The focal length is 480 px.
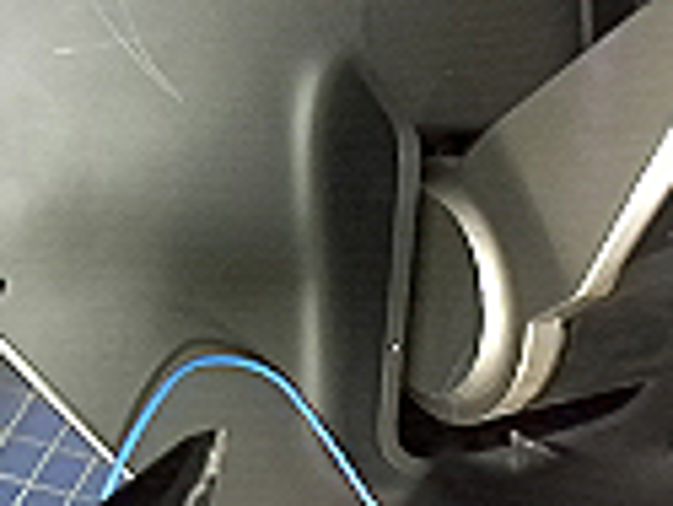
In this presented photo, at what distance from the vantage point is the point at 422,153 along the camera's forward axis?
0.306 metres

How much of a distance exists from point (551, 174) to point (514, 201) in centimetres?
1.7

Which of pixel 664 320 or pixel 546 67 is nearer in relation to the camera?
pixel 664 320

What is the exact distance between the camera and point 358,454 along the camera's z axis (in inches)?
10.65

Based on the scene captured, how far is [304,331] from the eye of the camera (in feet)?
0.836

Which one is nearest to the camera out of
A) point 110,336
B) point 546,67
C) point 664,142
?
point 664,142

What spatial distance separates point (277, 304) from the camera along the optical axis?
247 millimetres

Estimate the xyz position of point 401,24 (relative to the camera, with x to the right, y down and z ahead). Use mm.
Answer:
(38, -137, 298)

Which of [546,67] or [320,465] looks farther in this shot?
[546,67]

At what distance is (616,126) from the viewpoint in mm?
166

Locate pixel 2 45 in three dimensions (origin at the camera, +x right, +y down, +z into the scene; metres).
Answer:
(-0.136, -0.085, 0.184)

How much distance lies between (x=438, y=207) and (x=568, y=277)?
0.204 ft

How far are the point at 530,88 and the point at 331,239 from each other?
7.41 inches

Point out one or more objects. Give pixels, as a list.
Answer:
- thin blue cable (223, 363)

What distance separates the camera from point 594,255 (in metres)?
0.169

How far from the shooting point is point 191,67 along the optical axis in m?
0.217

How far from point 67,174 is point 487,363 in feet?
0.640

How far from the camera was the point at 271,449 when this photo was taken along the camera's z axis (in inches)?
10.11
